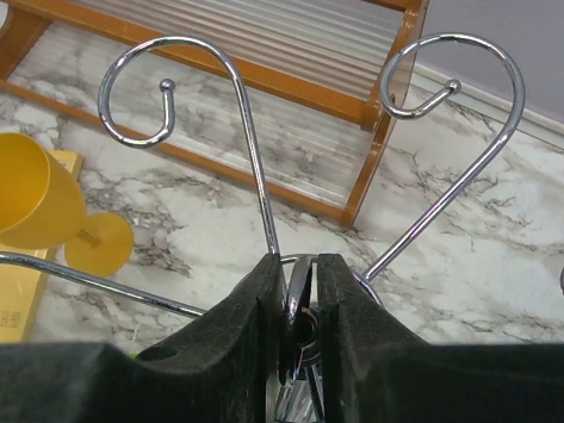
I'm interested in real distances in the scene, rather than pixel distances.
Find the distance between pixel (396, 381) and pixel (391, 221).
47.8 centimeters.
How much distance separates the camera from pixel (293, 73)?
57.1 centimeters.
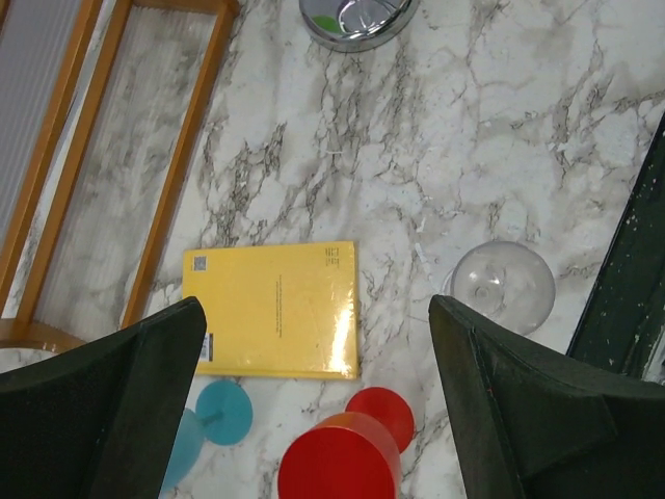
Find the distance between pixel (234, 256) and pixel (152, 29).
35.7 centimeters.
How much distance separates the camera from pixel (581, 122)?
40.8 centimeters.
